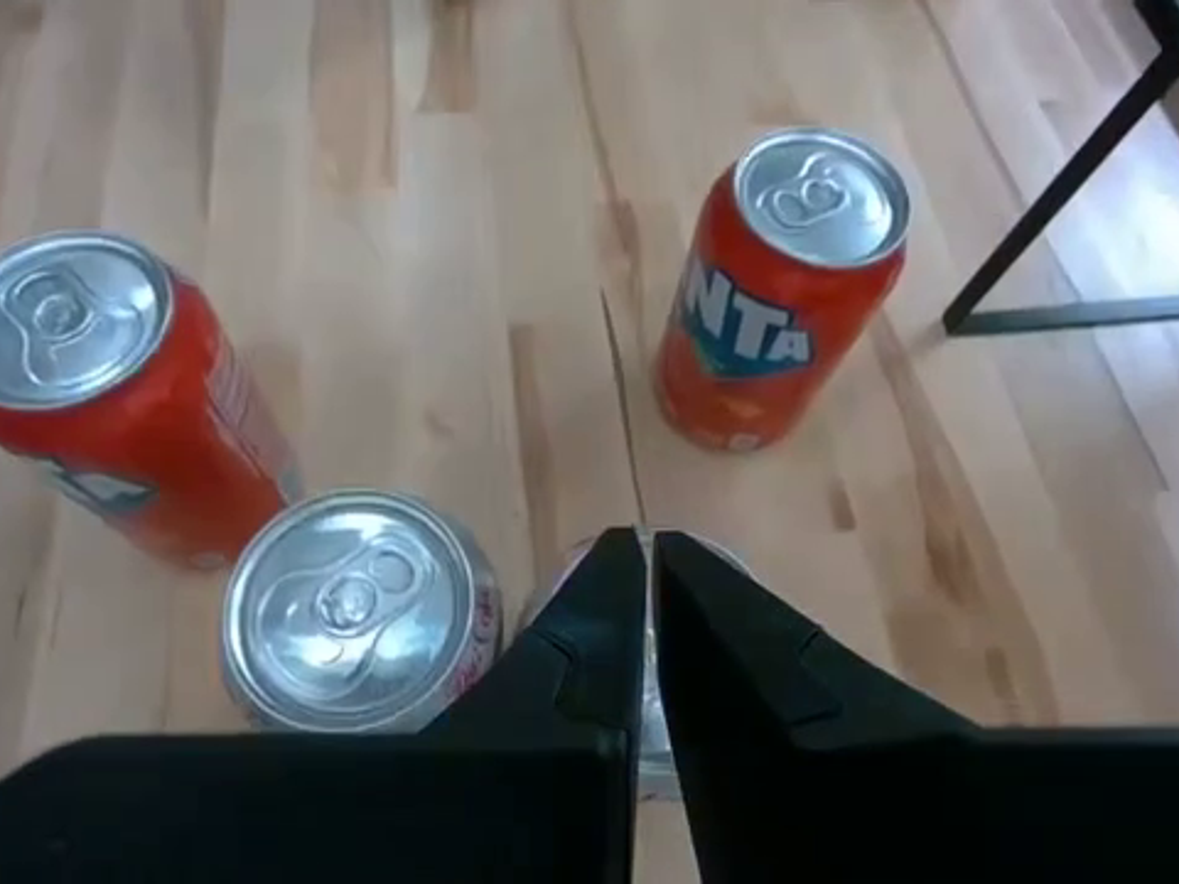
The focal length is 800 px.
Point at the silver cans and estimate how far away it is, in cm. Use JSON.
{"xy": [352, 612], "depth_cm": 17.4}
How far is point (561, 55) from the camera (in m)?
0.43
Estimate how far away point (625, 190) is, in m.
0.39
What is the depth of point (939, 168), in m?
0.41
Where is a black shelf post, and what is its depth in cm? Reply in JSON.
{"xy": [1084, 170], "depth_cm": 27.8}
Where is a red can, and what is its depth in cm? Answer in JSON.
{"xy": [782, 281], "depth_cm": 23.1}
